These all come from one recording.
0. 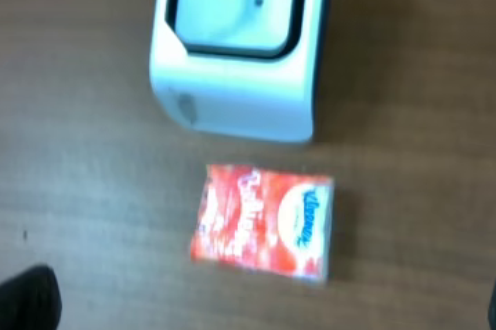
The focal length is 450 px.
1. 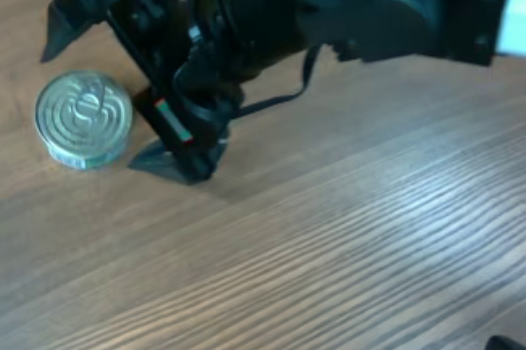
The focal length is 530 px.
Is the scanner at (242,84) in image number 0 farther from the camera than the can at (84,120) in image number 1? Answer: No
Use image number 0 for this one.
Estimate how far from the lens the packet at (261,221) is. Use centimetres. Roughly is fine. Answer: 23cm
